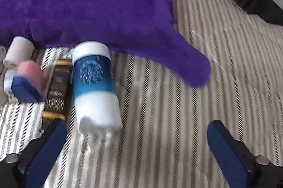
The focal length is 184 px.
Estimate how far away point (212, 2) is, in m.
0.242
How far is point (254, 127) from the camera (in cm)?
15.2
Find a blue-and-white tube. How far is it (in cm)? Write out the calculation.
Pixel: (95, 85)
Endpoints: (72, 90), (115, 85)
Apparent span = sqrt((115 - 72)^2 + (90 - 85)^2) = 43 px
True span ≈ 3.5 cm
Distance from the camera = focal length * true span / apparent span = 184 * 3.5 / 43 = 15.0 cm
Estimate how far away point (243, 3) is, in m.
0.230
